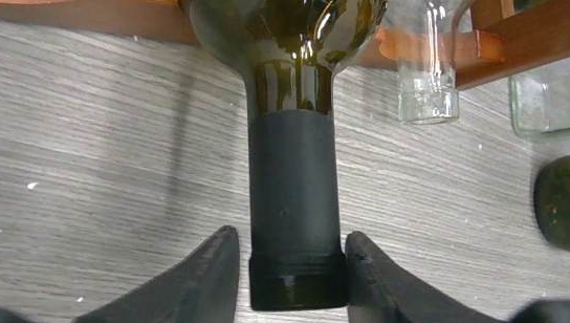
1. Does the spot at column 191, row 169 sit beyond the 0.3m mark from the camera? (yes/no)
no
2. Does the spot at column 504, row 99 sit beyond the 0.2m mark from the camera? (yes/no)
yes
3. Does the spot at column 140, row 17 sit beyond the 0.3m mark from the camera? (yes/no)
no
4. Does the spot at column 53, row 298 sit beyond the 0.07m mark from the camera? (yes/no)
yes
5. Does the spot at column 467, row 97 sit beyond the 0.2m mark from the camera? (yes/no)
yes
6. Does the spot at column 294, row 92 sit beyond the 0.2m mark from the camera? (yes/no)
no
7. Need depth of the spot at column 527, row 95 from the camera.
In camera coordinates, the spot at column 527, row 95 has a depth of 0.335m.
